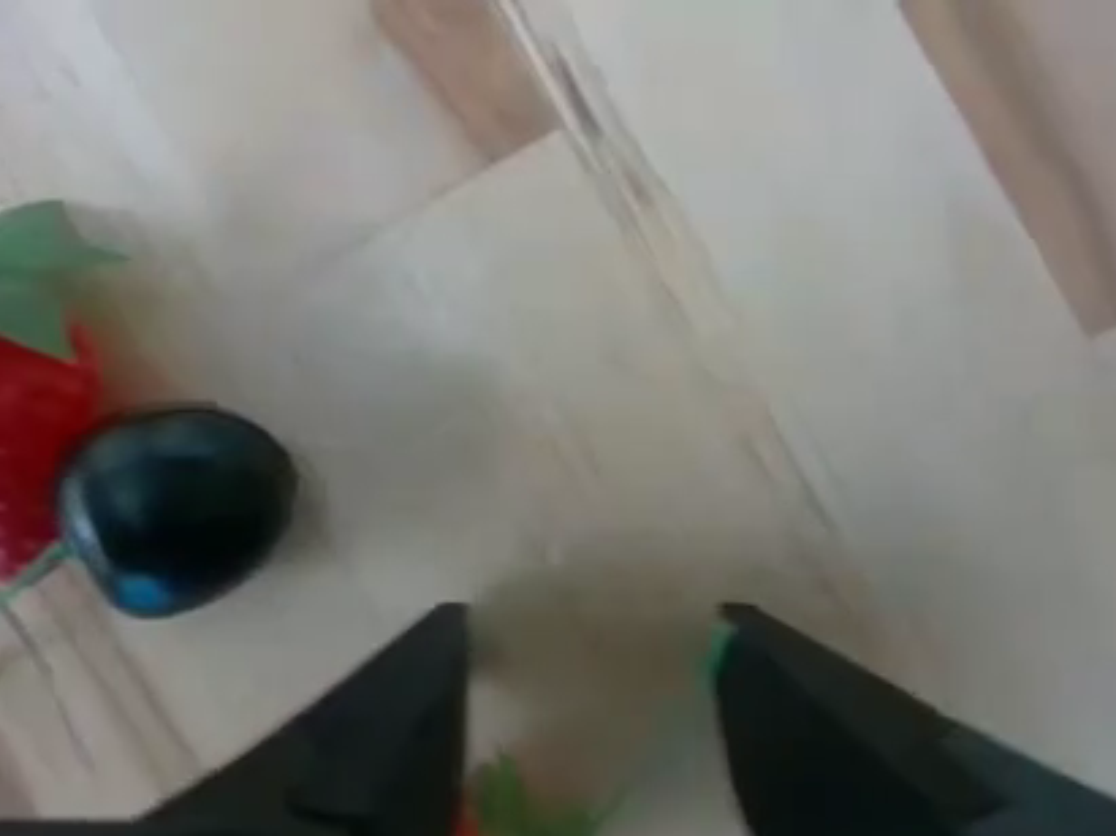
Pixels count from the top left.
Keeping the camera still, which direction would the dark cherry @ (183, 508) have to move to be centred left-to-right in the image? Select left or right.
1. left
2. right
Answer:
2.
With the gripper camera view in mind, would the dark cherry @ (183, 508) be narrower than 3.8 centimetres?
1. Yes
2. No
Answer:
1.
